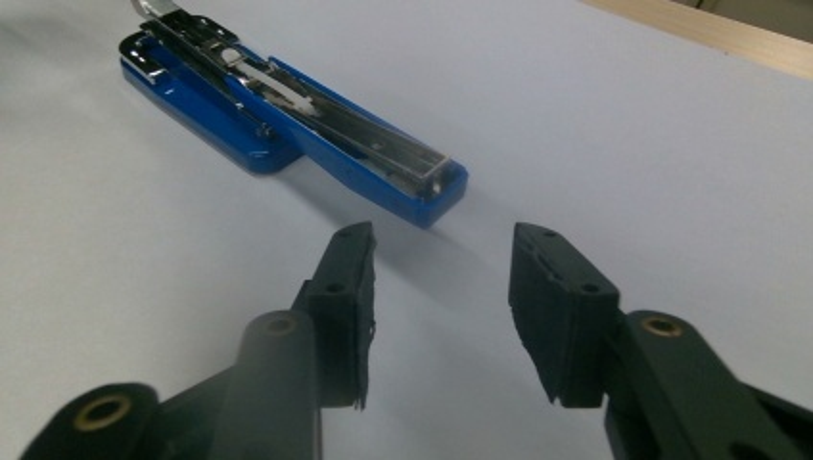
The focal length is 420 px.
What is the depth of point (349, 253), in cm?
8.7
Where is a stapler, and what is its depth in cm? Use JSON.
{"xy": [317, 123], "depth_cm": 15.8}
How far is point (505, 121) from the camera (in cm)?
21.1
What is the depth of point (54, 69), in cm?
23.5
